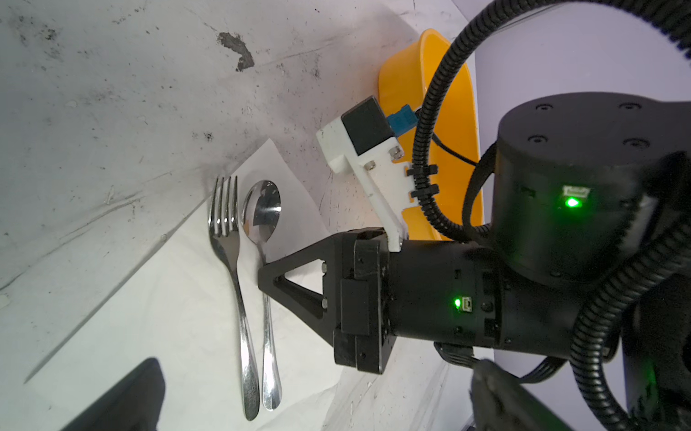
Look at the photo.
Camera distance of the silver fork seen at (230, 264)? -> about 0.22 meters
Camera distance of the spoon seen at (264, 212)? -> about 0.24 meters
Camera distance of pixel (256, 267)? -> about 0.24 meters
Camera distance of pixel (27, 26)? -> about 0.14 meters
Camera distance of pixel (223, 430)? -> about 0.21 meters
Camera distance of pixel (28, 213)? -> about 0.14 meters
